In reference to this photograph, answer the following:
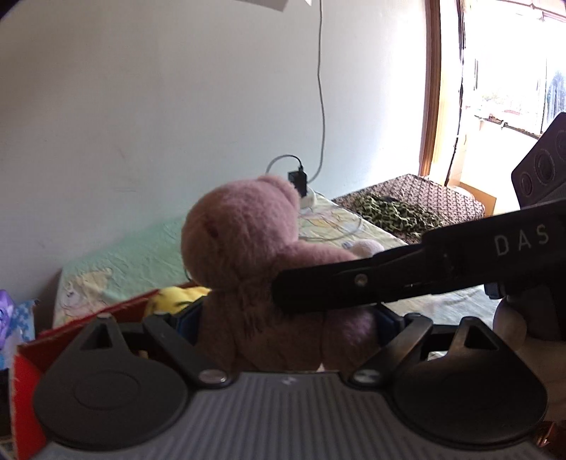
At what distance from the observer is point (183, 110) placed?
1.798 ft

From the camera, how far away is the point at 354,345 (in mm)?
106

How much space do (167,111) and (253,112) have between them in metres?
0.237

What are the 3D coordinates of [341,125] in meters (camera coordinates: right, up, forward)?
(0.172, 0.402, 0.868)

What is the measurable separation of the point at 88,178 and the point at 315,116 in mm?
685

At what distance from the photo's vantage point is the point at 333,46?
2.260ft

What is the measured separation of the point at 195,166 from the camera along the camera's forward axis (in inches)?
25.07

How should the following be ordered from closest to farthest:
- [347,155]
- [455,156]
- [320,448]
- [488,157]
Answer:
1. [320,448]
2. [347,155]
3. [455,156]
4. [488,157]

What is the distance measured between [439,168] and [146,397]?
64.98 inches

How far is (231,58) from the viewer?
0.544m

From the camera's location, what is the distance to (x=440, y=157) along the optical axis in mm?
1313

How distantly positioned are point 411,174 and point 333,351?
133.5 centimetres

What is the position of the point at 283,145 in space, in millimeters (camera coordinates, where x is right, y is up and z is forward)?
(-26, 284, 770)

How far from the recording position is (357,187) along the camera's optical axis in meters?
1.073

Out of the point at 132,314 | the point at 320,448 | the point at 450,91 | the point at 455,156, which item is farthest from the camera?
the point at 455,156

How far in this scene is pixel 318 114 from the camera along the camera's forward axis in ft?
2.585

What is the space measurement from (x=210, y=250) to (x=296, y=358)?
2.46 inches

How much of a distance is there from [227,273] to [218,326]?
0.026 m

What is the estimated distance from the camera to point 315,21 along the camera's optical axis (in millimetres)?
606

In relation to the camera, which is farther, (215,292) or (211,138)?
(211,138)

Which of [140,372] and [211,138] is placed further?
[211,138]

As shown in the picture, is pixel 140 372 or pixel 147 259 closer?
pixel 140 372

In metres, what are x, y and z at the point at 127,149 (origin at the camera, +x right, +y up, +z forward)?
(-0.386, 0.211, 0.506)
